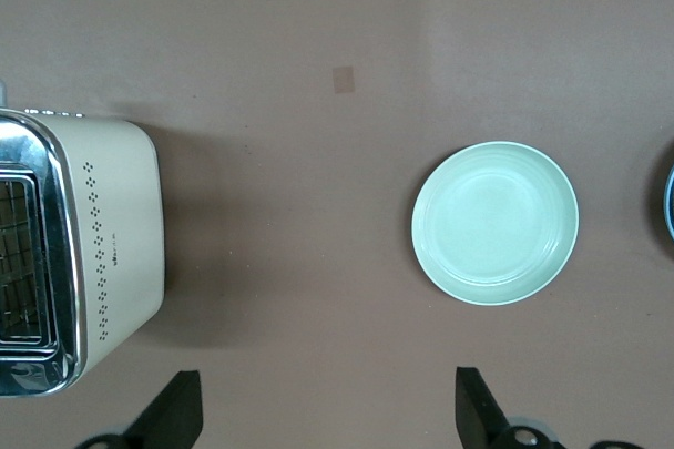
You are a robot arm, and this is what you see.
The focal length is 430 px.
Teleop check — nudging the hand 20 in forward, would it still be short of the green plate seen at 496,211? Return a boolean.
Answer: false
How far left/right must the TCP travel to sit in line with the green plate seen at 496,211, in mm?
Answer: right 177 mm
